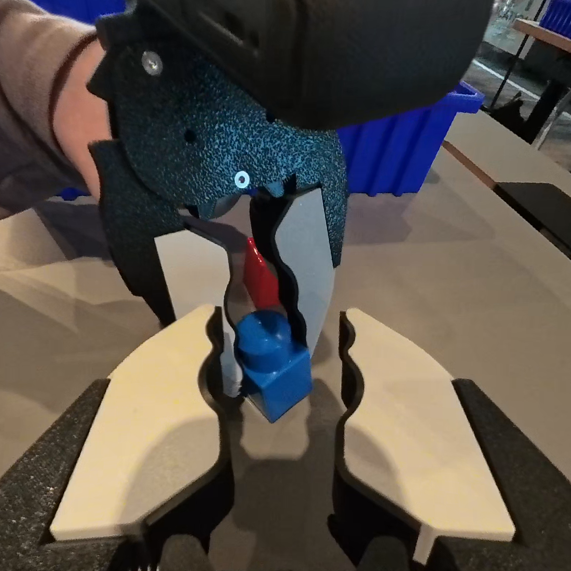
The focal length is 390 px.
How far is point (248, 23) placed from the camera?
2.65 inches

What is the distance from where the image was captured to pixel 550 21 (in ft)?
5.978

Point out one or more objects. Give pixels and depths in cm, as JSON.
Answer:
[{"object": "blue bin", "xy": [387, 156], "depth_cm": 39.7}]

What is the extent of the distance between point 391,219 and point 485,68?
5595 millimetres

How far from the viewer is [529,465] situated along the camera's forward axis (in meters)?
0.067

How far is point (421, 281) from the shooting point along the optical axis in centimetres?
32.9

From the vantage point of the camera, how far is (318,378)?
9.24 inches

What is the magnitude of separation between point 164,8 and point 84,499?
0.101m

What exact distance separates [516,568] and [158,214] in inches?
5.29

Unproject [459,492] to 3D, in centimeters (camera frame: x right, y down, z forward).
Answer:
(3.0, 3.6, 6.2)

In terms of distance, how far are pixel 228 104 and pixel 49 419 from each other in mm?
170

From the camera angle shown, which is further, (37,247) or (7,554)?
(37,247)

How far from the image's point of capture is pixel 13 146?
0.596 feet

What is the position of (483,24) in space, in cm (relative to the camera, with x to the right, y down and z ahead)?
(3.2, -4.1, 7.1)

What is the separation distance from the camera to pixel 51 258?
276 millimetres

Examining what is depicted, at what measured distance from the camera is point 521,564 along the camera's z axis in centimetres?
5.1
